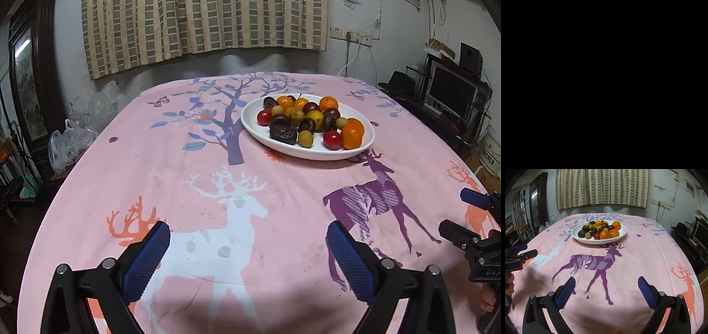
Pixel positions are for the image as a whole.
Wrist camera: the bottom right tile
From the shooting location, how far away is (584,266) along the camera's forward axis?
8.26 inches

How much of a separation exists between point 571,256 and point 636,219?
551 mm

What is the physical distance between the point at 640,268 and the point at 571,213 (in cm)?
136.9

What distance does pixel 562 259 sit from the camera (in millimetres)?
231

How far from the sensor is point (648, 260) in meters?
0.221

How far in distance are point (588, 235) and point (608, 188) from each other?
949mm

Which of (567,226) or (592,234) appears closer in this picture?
(592,234)

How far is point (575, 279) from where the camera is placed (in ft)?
0.588

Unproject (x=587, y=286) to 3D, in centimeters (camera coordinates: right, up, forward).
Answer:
(-4.5, -7.1, 16.5)

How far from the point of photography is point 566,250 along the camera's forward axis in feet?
0.874

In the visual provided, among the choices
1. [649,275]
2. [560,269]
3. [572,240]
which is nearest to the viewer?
[649,275]

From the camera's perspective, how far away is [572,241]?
307 mm

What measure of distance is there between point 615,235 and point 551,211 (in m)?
1.659

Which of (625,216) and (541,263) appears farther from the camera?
(625,216)

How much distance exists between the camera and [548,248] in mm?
283

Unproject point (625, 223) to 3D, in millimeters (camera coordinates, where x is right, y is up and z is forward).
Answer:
(124, 210, 476)

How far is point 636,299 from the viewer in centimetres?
13.5
